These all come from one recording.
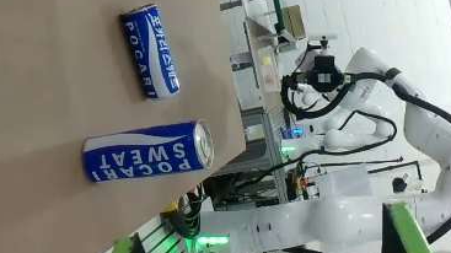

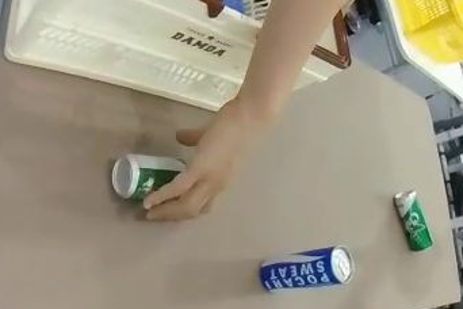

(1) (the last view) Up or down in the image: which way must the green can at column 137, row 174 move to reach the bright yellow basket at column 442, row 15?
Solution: up
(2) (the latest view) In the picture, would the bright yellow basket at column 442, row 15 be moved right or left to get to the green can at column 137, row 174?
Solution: left
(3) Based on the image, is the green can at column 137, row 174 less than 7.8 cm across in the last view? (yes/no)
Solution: yes
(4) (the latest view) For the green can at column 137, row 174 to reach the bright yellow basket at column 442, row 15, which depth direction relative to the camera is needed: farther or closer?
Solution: farther
